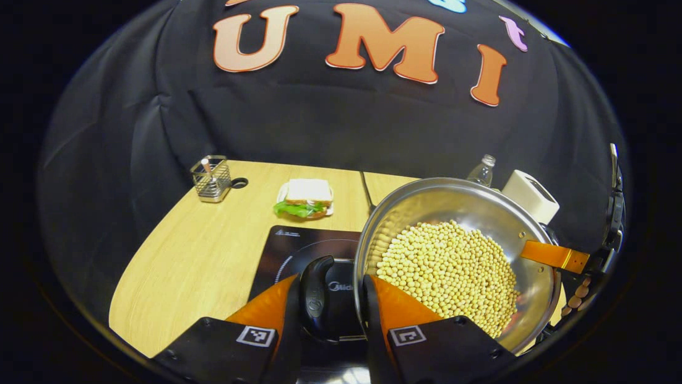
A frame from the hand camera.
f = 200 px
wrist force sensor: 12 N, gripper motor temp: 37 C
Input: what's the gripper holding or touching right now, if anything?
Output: It's gripping the black handle of a metal pan.
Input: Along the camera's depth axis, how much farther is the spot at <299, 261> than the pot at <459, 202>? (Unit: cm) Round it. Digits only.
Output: 6
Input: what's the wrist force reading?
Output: 12 N
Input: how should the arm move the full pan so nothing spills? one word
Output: Slowly
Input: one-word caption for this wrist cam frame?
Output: Cooking
